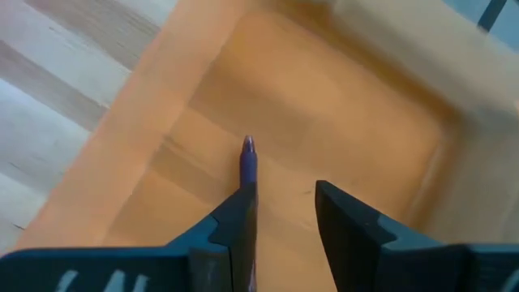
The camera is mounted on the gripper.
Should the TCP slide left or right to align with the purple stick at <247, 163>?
left
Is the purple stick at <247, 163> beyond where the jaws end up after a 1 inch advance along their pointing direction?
Yes.
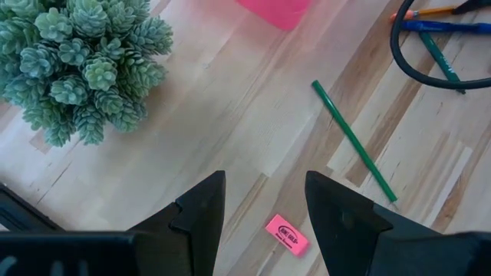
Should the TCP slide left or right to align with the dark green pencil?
right
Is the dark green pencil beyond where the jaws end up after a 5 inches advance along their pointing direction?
Yes.
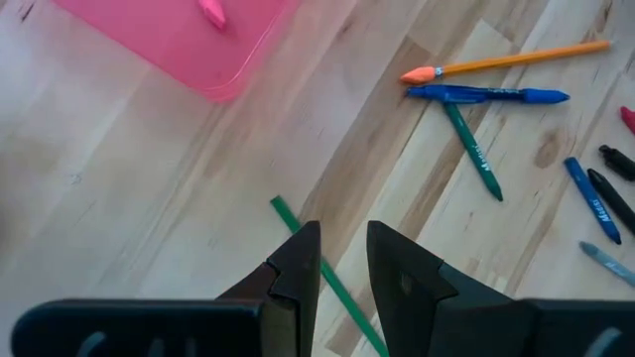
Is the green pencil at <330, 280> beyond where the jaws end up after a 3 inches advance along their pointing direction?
Yes.
